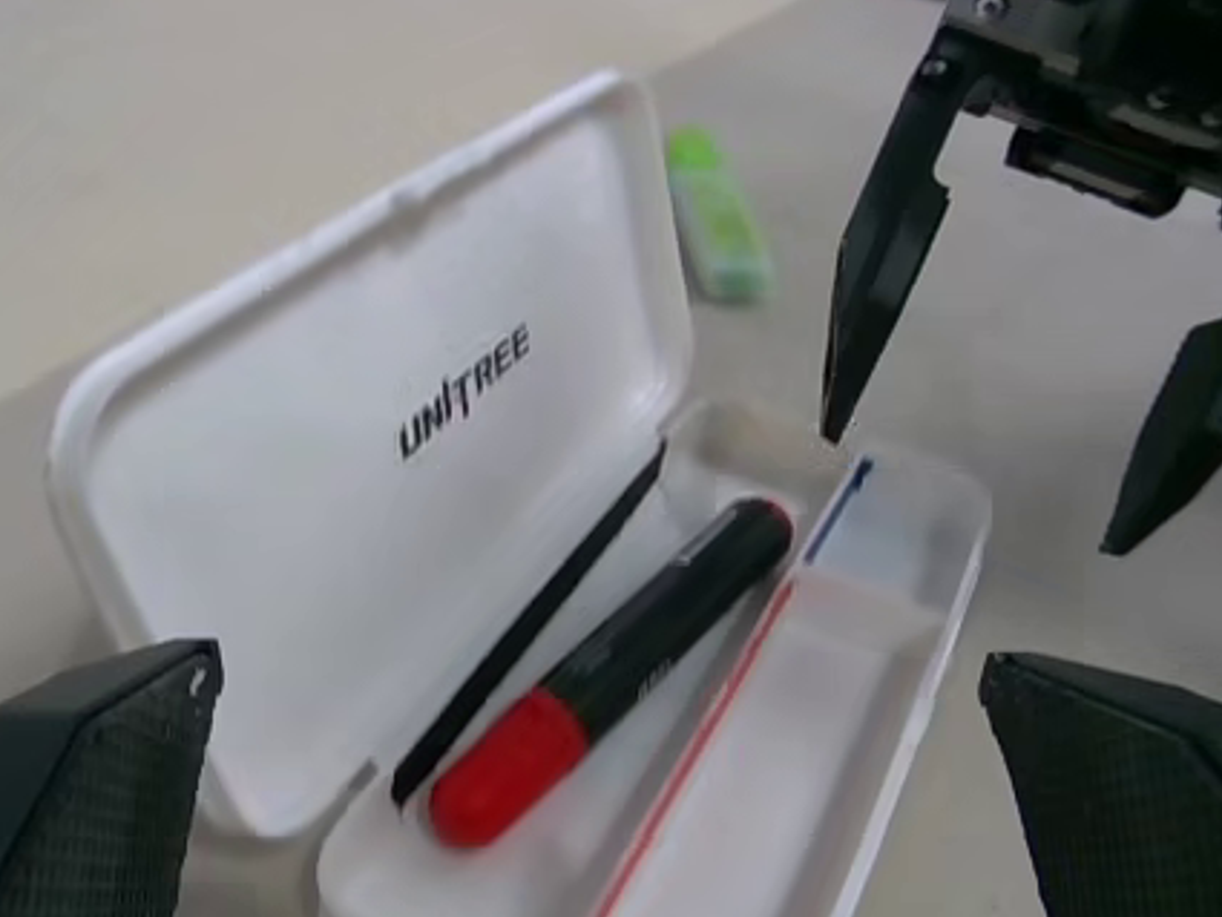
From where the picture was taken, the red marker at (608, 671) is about 19cm away.
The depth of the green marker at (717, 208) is 36cm.
